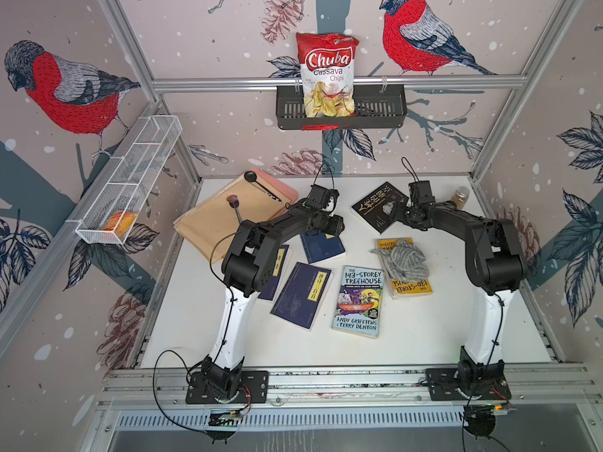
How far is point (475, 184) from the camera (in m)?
1.27
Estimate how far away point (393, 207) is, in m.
0.99
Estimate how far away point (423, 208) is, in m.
0.80
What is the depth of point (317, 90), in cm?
87.3
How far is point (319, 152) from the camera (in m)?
1.21
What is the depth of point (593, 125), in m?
0.73
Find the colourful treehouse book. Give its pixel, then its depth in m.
(359, 290), 0.889 m
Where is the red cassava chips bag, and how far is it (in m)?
(327, 75), 0.833 m
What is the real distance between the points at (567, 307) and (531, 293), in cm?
13.1
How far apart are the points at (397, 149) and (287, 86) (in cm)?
51.9
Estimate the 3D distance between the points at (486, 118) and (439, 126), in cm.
17.2
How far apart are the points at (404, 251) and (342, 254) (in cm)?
20.4
